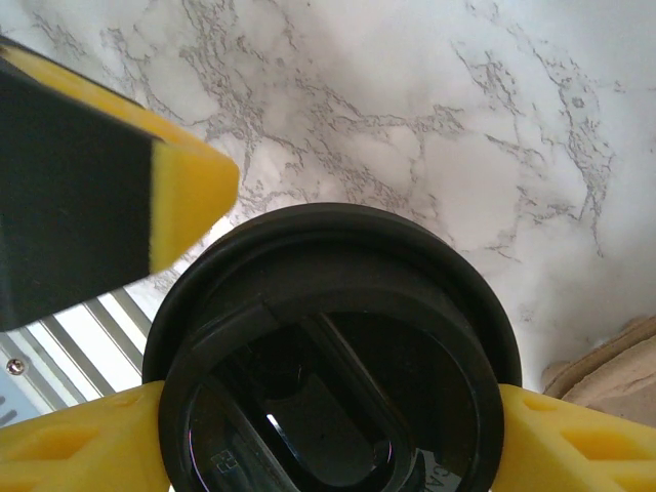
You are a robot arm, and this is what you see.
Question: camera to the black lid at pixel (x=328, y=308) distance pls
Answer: 2.9 inches.

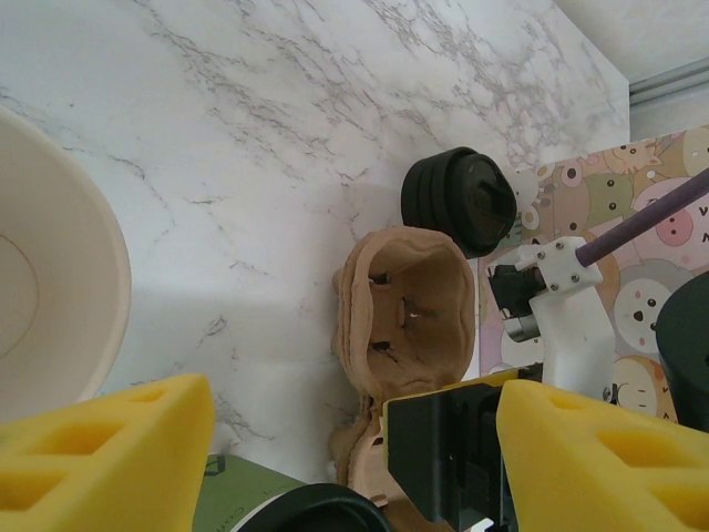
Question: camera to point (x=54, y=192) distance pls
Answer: 3.9 inches.

